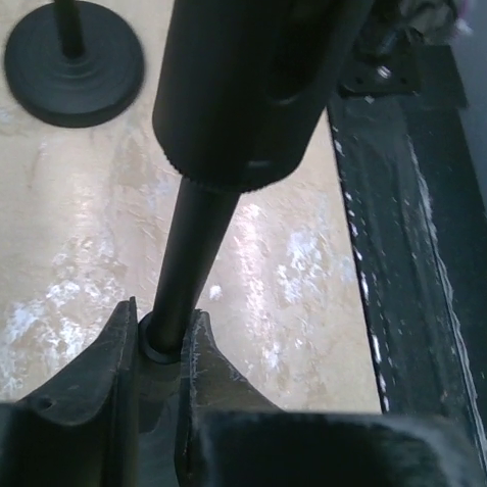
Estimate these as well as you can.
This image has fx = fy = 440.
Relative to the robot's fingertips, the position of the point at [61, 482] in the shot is lower.
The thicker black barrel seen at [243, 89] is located 9.9 centimeters from the end effector's fingertips.
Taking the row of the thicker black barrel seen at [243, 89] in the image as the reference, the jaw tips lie below it.
